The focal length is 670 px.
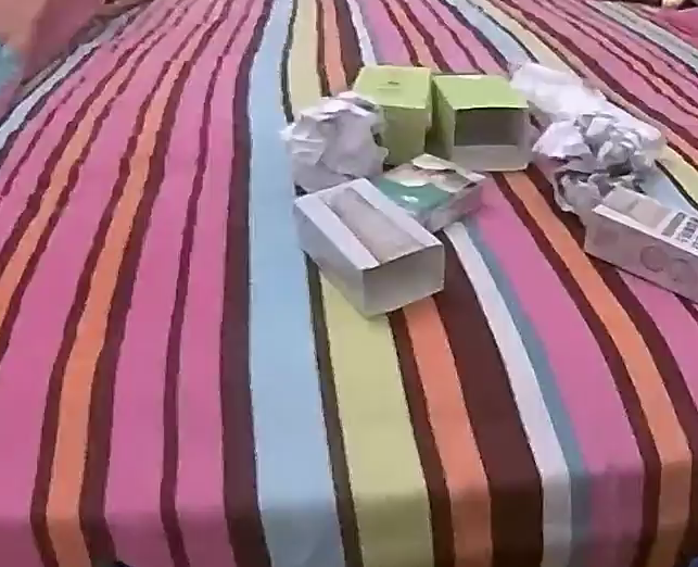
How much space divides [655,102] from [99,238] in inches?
21.29

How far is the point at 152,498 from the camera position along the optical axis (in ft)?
0.859

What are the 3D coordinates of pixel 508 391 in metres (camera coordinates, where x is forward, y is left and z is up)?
(0.294, -0.072, -0.048)

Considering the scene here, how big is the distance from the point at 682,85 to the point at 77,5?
0.802m

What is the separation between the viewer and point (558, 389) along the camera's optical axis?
29.3 centimetres

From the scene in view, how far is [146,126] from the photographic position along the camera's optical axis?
57.4 cm

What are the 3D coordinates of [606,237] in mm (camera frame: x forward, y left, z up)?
(362, -146, 29)

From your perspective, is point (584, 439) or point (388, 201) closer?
point (584, 439)

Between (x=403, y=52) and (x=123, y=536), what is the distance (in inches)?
24.10

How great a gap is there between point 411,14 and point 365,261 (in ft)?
2.303

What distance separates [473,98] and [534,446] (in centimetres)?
28.0

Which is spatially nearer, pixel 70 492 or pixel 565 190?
pixel 70 492

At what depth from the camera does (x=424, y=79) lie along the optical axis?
498 mm

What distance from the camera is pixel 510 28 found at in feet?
2.744

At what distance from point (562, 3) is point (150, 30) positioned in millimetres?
668

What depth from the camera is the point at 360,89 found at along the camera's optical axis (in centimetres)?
47.9

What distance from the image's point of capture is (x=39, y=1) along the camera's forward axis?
74.7 cm

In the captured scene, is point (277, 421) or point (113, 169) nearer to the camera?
point (277, 421)

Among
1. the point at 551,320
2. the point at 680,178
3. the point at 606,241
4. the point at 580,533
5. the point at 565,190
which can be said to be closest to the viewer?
the point at 580,533

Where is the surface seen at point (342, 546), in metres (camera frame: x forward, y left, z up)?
(0.259, 0.004, -0.107)

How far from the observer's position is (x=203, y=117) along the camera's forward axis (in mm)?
578

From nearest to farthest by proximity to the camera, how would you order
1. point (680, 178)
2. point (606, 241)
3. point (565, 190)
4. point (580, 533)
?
point (580, 533) < point (606, 241) < point (565, 190) < point (680, 178)

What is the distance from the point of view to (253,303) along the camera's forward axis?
1.141ft
